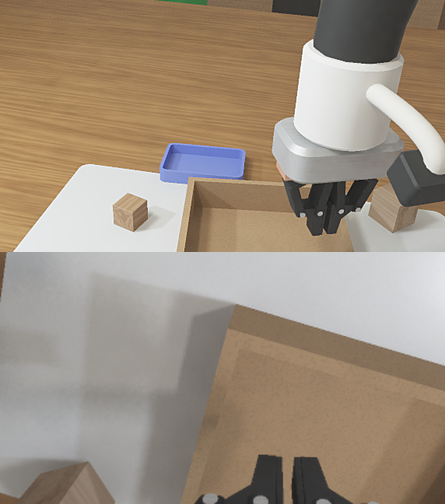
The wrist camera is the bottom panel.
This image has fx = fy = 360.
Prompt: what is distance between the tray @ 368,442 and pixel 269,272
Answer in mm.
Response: Around 112 millimeters

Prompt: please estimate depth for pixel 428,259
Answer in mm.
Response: Around 156 millimeters

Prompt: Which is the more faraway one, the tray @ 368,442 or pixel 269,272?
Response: The tray @ 368,442

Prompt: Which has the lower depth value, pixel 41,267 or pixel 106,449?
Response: Pixel 41,267

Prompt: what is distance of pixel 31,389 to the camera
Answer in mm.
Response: Around 216 millimeters

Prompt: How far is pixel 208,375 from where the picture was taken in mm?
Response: Around 197 millimeters

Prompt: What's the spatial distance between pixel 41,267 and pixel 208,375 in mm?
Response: Around 96 millimeters

